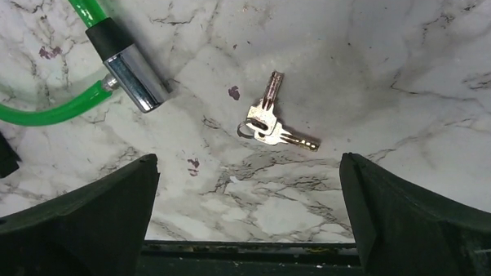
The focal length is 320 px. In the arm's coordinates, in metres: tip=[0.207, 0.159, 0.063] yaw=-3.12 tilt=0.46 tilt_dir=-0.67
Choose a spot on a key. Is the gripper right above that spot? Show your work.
Key: at (262, 117)
Spot straight below the gripper: (284, 108)
Gap right in the image: about -0.013 m
Gap up in the image: about -0.008 m
Image right, in the arm's axes = (cos(yaw), sin(yaw)) = (cos(-3.12), sin(-3.12)) = (-1.000, -0.022)
Image up, in the arm's axes = (-sin(yaw), cos(yaw)) = (0.022, -1.000)
Move = gap right * image right + gap up * image up = -0.013 * (-1.000, -0.022) + (-0.008) * (0.022, -1.000) = (0.013, 0.008) m
Goal = tip + move = (0.207, 0.159) + (0.013, 0.008) = (0.220, 0.167) m
Length of the move = sqrt(0.013^2 + 0.008^2) = 0.015 m
Lined up (within 0.02 m)? 0.015 < 0.02, so yes
